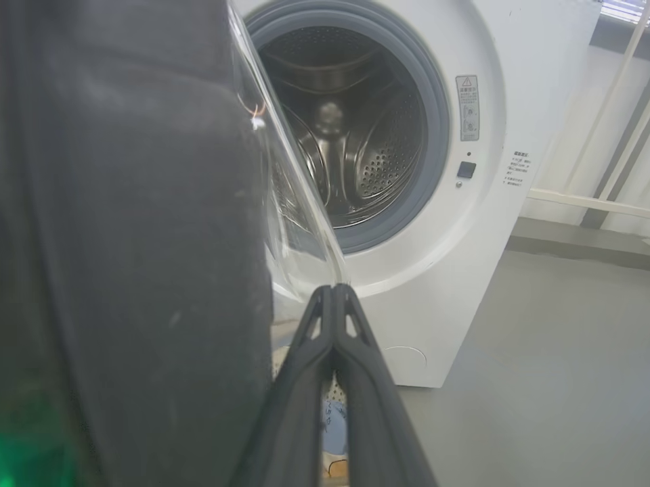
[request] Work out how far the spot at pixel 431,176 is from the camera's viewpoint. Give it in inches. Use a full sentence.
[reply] The depth of the spot at pixel 431,176 is 17.9in.
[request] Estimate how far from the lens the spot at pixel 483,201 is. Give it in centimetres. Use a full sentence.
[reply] The camera is separated from the spot at pixel 483,201 by 45.4cm.
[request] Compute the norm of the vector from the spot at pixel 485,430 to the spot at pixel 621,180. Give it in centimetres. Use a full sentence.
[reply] As the crow flies, the spot at pixel 485,430 to the spot at pixel 621,180 is 128.1cm.
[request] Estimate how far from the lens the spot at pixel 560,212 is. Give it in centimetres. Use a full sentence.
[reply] The camera is separated from the spot at pixel 560,212 by 146.7cm.
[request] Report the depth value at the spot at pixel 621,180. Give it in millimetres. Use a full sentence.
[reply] The range from the camera to the spot at pixel 621,180 is 1268mm.
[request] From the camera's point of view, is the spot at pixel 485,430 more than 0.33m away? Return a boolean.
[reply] True
